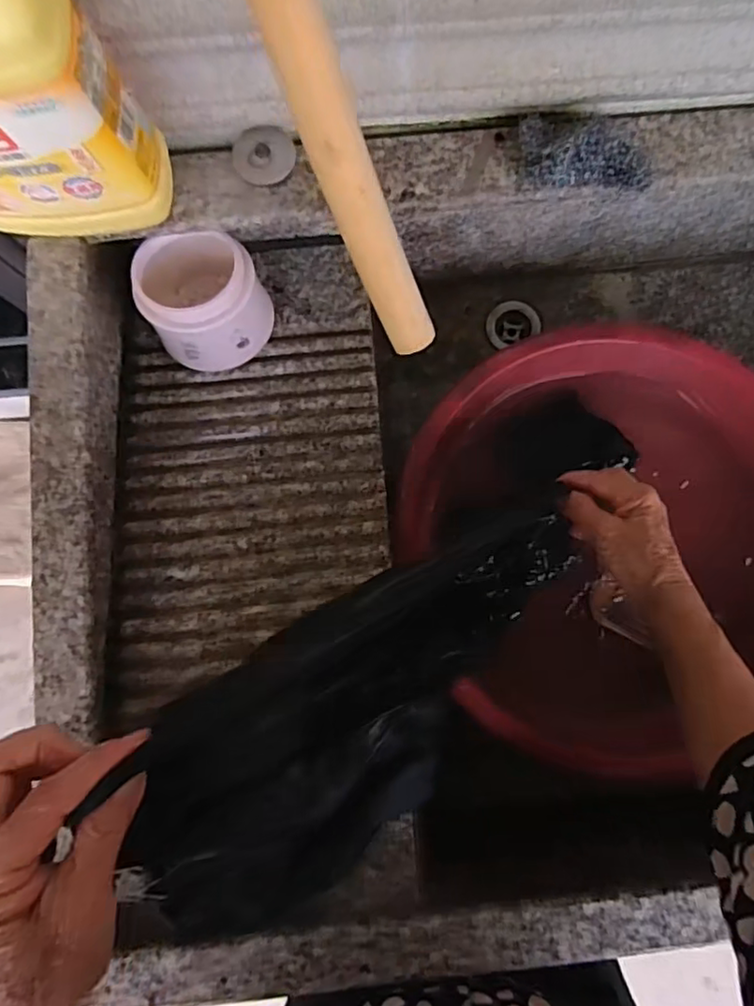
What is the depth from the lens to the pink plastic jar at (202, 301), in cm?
50.5
